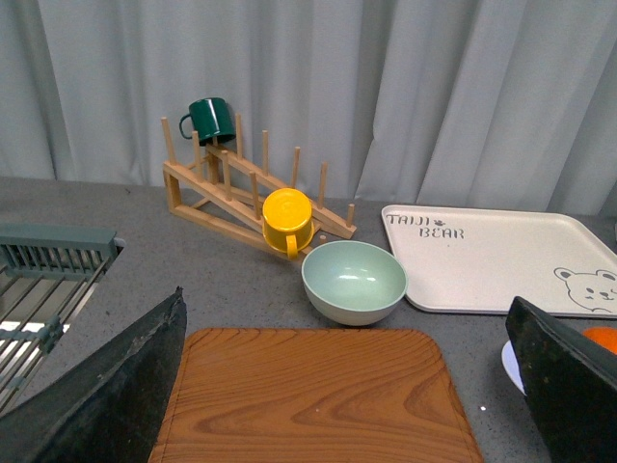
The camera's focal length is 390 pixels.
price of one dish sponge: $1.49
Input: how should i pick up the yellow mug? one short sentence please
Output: lift it gently off its peg by the handle or body so the rack doesn't tip.
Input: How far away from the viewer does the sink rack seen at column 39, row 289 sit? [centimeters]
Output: The sink rack seen at column 39, row 289 sits about 59.6 cm away.
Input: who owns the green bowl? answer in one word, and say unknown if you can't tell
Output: unknown
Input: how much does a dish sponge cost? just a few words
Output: $1.49 each
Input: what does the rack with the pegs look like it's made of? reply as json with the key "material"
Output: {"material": "wood"}
